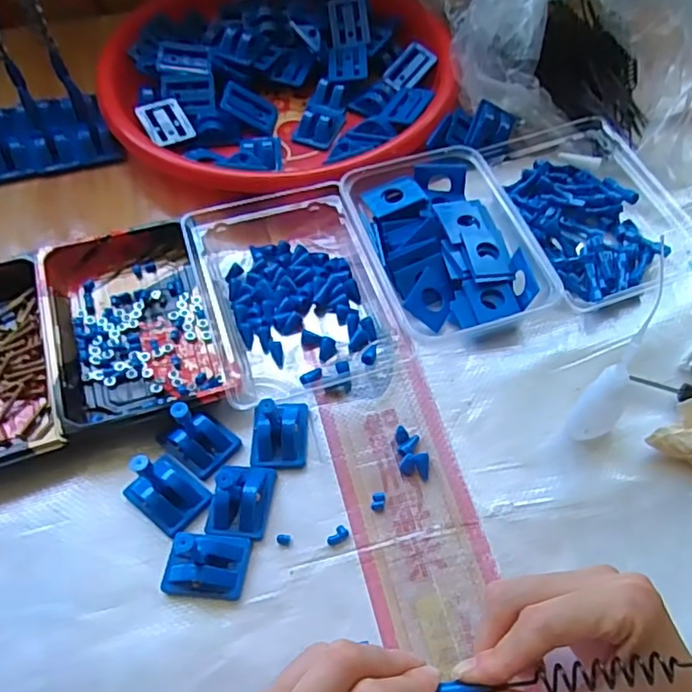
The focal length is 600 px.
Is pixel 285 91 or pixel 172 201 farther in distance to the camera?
pixel 285 91

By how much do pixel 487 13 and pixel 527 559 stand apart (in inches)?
17.47

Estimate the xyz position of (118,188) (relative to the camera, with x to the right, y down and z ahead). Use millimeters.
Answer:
(-182, -126, 534)

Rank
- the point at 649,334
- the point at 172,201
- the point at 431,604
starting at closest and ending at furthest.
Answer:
the point at 431,604 → the point at 649,334 → the point at 172,201

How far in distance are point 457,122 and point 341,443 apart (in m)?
0.30

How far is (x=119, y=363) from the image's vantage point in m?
0.43

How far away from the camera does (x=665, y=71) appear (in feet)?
1.68

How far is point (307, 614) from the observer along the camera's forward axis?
1.050ft

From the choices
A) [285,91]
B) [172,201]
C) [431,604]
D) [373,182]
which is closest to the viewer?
[431,604]

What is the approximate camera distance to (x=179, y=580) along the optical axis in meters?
0.33

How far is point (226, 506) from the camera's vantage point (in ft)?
1.15

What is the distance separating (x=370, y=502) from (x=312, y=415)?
74 millimetres

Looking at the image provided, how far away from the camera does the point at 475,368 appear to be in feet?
1.34

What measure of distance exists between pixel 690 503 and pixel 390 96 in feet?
1.39

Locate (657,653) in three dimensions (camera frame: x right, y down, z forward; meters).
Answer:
(0.127, 0.125, 0.217)

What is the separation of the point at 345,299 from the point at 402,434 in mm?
117

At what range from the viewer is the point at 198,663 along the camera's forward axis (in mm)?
312

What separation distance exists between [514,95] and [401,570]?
41.0cm

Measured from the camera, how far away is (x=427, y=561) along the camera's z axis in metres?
0.33

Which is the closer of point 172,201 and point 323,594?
point 323,594

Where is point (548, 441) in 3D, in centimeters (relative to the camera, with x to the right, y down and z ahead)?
(13.2, 6.2, 37.1)

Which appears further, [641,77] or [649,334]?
[641,77]

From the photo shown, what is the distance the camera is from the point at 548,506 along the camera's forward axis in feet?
1.12
